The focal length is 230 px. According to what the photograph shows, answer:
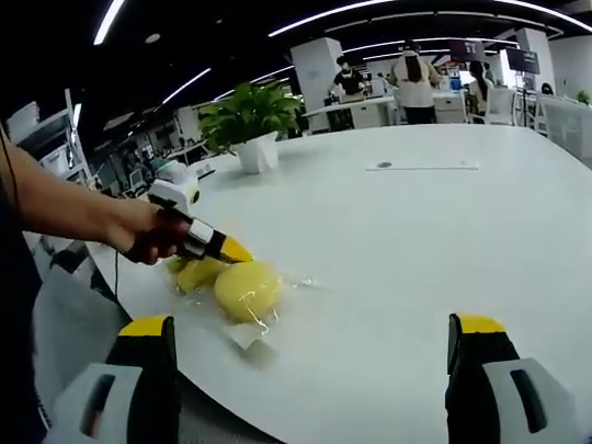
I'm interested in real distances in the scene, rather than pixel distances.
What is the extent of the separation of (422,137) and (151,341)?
2.933 ft

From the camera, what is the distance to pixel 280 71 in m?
5.214

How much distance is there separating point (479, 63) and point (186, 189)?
3.141 m

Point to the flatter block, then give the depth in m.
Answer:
[196,275], 0.343 m

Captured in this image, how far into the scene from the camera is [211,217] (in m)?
0.584

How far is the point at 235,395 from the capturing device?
0.174m

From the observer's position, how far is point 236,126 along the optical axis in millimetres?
714

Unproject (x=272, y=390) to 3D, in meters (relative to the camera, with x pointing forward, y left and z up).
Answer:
(0.173, 0.025, -0.158)

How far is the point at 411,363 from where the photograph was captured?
0.157m

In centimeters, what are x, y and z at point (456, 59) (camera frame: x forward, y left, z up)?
(190.3, -206.6, 214.5)

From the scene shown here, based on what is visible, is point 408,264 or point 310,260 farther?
point 310,260

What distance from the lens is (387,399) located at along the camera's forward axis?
0.137 metres

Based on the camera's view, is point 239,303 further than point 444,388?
Yes

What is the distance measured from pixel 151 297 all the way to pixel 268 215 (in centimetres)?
29.5

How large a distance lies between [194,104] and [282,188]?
21.359 feet

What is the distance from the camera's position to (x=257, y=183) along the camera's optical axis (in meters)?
0.719

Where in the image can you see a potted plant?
(247, 123)

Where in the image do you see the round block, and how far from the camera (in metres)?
(248,289), 0.248 metres

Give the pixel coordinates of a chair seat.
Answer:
[69, 320]

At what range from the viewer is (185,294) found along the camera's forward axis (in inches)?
13.19

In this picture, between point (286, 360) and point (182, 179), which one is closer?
point (286, 360)
